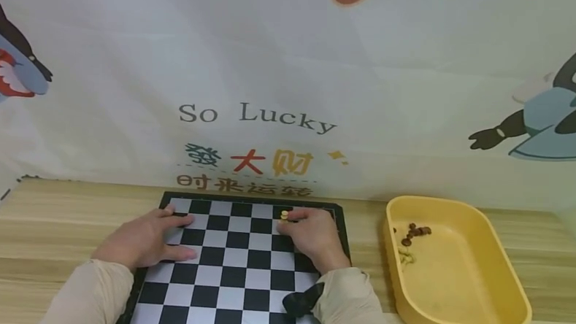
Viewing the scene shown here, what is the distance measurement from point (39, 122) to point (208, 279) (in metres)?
0.374

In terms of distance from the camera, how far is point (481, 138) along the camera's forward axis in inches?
21.14

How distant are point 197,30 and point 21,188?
491 millimetres

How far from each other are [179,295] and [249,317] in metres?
0.102

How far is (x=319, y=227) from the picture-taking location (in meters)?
0.528

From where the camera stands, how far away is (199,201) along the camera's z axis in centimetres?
64.3

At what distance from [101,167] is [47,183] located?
0.393ft

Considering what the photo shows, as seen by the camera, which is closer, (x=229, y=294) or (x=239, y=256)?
(x=229, y=294)

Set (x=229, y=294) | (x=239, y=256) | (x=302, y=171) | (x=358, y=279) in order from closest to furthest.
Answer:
(x=358, y=279), (x=229, y=294), (x=239, y=256), (x=302, y=171)

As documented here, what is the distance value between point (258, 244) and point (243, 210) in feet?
0.263

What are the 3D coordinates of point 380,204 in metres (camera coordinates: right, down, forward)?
(0.170, 0.088, 0.716)

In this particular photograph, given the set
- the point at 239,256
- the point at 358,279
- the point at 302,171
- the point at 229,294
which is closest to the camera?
the point at 358,279

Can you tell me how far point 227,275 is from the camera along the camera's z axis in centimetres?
53.3

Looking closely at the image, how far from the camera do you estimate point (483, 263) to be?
0.596 m

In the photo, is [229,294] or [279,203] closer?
[229,294]

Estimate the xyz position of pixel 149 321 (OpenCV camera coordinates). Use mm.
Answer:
(-179, 228, 463)

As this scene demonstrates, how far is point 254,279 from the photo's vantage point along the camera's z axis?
53.3 cm

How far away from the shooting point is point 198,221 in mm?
605

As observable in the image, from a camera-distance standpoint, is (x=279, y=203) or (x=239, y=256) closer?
(x=239, y=256)

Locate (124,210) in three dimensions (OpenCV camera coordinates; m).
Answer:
(-0.286, 0.094, 0.635)

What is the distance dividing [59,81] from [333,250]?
439 millimetres

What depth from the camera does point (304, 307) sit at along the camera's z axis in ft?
1.545

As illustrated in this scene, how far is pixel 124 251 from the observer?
42.7cm
